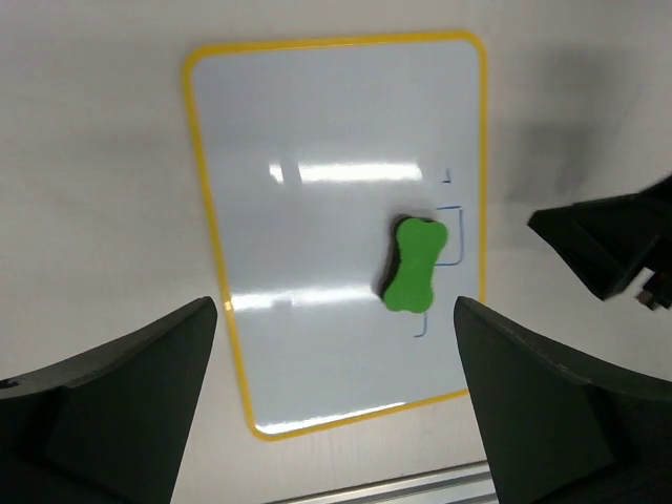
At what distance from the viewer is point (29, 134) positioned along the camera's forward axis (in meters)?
0.252

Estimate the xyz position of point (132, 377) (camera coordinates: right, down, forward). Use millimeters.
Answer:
(-46, 26, 91)

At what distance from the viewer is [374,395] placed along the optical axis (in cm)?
35.2

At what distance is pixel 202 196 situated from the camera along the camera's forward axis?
11.09 inches

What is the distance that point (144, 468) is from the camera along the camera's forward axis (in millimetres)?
96

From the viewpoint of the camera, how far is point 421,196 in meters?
0.314

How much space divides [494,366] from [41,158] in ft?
0.939

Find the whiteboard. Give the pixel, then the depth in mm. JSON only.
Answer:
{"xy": [315, 158], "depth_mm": 290}

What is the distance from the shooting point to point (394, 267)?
32.3 cm

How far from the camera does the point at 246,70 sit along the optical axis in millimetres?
267

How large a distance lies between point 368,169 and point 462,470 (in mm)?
302

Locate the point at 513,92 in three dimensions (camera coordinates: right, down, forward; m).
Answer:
(0.133, -0.126, 0.311)

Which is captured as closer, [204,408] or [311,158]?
[311,158]

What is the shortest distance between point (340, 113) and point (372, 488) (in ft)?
1.071

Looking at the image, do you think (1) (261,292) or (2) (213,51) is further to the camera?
(1) (261,292)

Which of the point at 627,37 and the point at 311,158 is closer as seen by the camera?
the point at 311,158

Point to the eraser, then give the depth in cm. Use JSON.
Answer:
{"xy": [413, 266], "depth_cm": 30.9}

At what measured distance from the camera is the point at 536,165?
0.330m

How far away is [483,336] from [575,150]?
28.6cm
